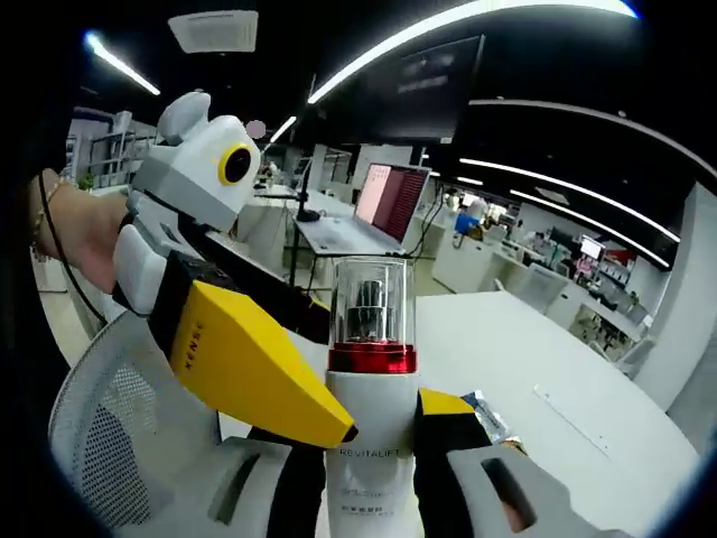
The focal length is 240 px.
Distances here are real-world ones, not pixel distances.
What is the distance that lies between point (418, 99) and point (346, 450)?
2.336 ft

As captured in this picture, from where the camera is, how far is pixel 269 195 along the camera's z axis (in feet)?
4.081

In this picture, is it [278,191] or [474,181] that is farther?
[474,181]

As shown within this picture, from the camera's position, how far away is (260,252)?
1.677 m

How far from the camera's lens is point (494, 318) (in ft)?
2.368

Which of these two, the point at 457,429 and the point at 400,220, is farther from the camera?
the point at 400,220

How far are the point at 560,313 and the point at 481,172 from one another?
4.271m

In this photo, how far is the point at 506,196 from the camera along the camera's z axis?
494.6 centimetres

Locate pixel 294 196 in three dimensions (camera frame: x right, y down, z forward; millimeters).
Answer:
(-490, -504, 1337)

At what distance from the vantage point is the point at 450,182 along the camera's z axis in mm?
5177

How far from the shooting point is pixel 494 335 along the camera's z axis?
61.5cm

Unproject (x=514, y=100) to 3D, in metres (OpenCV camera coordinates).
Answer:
(1.837, -2.313, 1.976)

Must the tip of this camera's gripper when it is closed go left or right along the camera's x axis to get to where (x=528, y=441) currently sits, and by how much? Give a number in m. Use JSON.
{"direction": "right", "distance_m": 0.262}

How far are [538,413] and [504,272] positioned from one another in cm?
251.8

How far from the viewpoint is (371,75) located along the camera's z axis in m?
0.709

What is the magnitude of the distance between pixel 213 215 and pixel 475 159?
564.1cm

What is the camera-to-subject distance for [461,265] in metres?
2.841

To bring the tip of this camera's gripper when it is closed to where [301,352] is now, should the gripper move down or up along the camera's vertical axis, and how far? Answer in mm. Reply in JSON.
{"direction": "down", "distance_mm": 78}

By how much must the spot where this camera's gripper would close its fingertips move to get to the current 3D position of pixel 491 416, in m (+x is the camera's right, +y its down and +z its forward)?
(0.195, 0.187, 0.196)

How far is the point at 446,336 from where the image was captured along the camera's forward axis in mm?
559

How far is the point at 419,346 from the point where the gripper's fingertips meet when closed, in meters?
0.390

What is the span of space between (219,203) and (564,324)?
2595 mm

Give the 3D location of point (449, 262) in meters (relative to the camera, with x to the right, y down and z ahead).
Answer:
(1.008, -0.202, 2.992)

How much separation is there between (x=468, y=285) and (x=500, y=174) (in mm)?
3673

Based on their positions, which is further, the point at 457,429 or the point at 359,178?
the point at 359,178

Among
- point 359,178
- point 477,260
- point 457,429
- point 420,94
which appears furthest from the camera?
point 359,178

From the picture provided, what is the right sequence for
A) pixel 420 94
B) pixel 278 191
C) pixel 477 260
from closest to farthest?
pixel 420 94, pixel 278 191, pixel 477 260
